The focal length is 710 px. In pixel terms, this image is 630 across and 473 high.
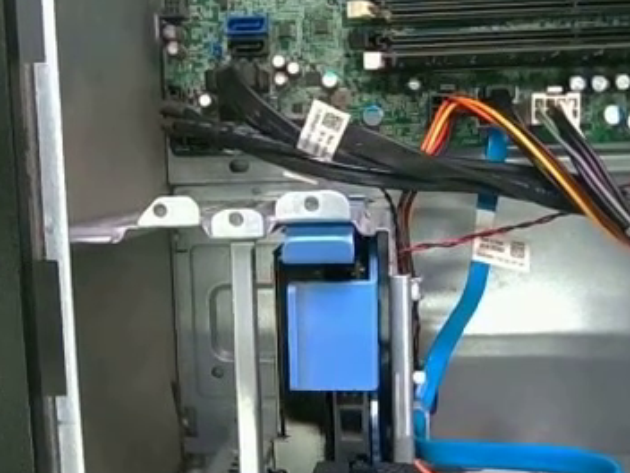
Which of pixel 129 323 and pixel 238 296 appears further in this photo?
pixel 129 323

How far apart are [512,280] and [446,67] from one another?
4.06 inches

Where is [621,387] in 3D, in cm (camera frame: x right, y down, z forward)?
(14.1, 7.0, 32.6)

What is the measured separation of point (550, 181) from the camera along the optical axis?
0.822 ft

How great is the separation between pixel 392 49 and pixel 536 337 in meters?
0.15

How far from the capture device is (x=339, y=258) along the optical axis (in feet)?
0.55

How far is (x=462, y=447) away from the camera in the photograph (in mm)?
223

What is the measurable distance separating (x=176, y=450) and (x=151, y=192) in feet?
0.38

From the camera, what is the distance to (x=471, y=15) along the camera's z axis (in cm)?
29.0

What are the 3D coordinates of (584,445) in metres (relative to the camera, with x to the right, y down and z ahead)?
(0.124, 0.096, 0.326)

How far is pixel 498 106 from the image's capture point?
0.27 metres

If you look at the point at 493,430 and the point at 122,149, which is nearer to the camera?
the point at 122,149

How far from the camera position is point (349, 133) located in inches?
9.27

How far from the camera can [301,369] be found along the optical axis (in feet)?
0.57

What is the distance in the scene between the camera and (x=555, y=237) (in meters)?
0.32

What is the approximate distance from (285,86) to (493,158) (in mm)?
94

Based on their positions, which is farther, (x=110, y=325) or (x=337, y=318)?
(x=110, y=325)
